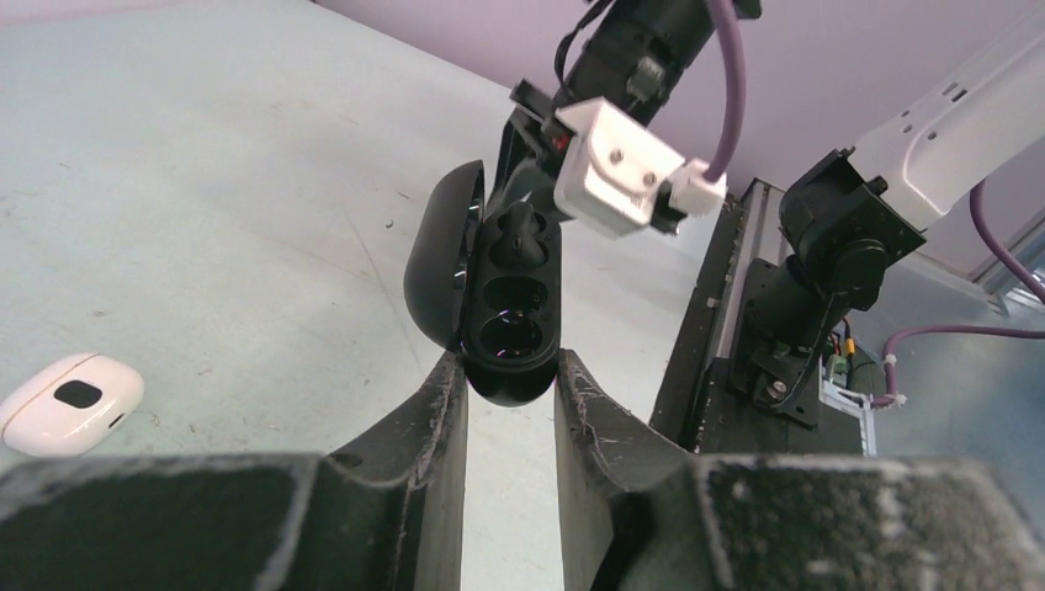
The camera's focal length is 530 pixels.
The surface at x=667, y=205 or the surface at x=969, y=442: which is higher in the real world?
surface at x=667, y=205
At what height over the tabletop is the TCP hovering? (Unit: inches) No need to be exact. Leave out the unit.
6
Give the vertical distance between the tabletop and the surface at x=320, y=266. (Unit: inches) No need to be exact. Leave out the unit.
0
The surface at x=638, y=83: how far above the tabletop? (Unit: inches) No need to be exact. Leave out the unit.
7
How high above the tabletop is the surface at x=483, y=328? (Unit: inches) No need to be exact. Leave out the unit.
7
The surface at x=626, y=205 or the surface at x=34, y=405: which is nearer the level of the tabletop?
surface at x=34, y=405
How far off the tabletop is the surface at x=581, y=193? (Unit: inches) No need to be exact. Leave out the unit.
6
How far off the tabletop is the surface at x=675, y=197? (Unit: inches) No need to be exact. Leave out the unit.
7
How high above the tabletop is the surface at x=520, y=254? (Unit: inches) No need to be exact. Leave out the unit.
7
